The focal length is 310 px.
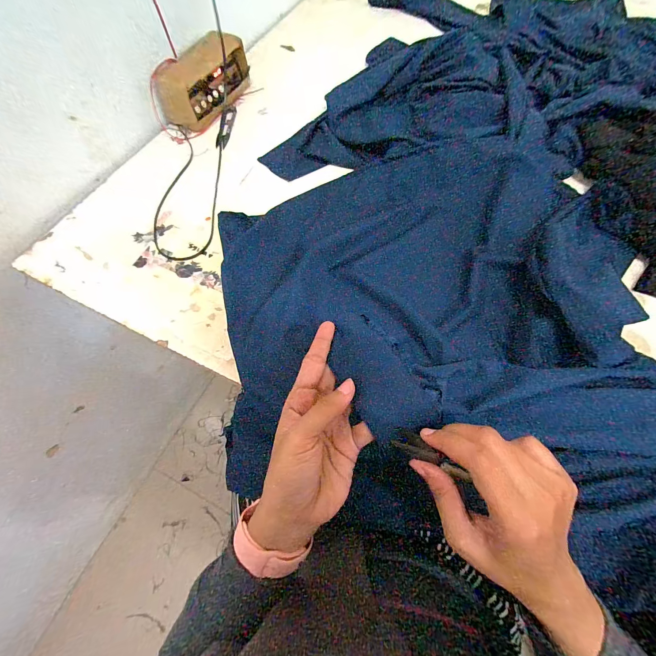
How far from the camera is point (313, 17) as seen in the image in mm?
731

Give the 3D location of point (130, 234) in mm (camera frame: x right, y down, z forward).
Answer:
(-305, -144, 472)

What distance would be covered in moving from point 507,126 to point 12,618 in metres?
1.564

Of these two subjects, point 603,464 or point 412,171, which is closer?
point 603,464

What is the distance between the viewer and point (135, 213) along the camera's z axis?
0.486 m

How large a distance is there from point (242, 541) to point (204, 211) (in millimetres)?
453

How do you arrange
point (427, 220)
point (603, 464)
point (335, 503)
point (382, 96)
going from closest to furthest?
1. point (335, 503)
2. point (603, 464)
3. point (427, 220)
4. point (382, 96)

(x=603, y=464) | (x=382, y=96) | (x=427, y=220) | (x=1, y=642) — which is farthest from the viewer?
(x=1, y=642)

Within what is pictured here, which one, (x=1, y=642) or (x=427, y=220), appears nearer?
(x=427, y=220)

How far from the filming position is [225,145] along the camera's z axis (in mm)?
550

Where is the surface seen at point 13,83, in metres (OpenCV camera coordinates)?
(-0.403, -0.314, 0.392)

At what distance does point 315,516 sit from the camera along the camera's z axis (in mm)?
225

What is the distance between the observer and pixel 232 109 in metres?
0.588

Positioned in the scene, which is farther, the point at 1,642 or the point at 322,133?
the point at 1,642

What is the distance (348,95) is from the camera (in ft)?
1.787

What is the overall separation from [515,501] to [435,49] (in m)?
0.681

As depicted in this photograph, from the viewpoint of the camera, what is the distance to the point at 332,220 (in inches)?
18.92

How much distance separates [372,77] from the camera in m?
0.547

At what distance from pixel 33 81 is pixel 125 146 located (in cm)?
13.1

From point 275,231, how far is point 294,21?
63.6 centimetres

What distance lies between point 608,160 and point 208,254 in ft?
2.056

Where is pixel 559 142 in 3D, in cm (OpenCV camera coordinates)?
(37.0, -29.7, 49.0)

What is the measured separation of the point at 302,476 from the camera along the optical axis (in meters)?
0.218
